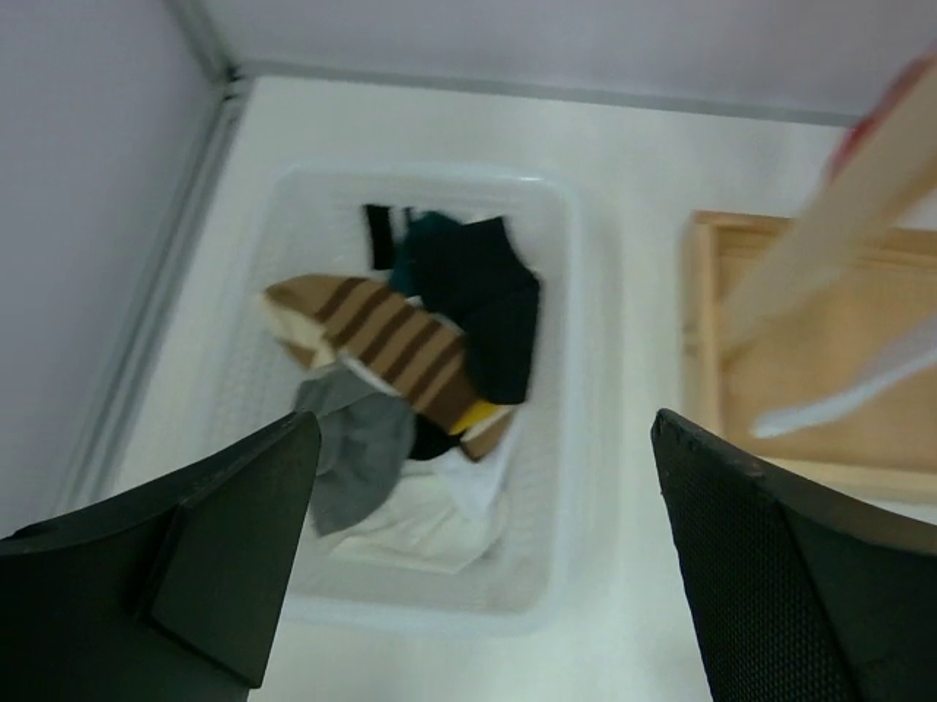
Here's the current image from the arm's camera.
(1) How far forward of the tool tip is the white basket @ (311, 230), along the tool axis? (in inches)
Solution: 12.8
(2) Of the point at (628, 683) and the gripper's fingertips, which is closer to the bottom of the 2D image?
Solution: the point at (628, 683)
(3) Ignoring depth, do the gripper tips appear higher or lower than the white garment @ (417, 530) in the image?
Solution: higher
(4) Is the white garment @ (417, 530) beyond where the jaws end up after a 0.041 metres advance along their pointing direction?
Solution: yes
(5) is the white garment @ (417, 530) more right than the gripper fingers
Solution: no
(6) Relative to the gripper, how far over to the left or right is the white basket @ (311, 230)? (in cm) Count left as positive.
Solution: 15.1
